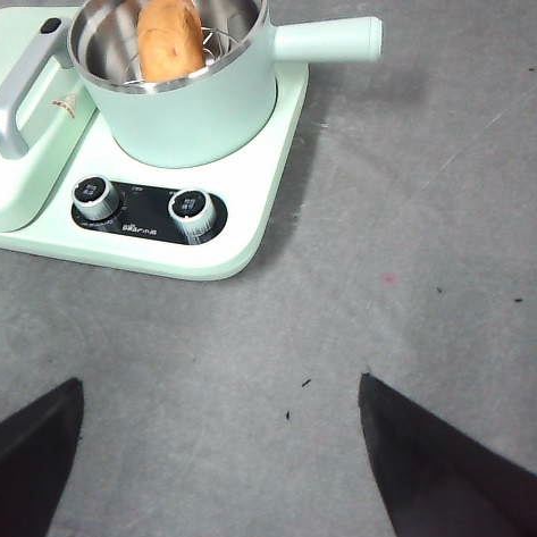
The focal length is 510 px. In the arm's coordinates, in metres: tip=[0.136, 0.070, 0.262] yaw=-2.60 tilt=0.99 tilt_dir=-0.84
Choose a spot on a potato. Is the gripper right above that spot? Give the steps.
Potato: pixel (168, 38)
Spot straight below the gripper: (325, 533)
Gap right in the image ≈ -0.067 m
Gap up in the image ≈ 0.316 m
Image right, in the arm's axes = (cos(yaw), sin(yaw)) = (cos(-2.60), sin(-2.60)) = (-0.857, -0.516)
Image up, in the arm's axes = (-sin(yaw), cos(yaw)) = (0.516, -0.857)
Move = gap right × image right + gap up × image up = -0.067 × (-0.857, -0.516) + 0.316 × (0.516, -0.857) = (0.220, -0.236) m
New position = tip + move = (0.136, 0.070) + (0.220, -0.236) = (0.356, -0.166) m
Distance to move = √(0.220² + (-0.236)²) = 0.323 m
Lined up (within 0.02 m)? 0.323 ≥ 0.02, so no
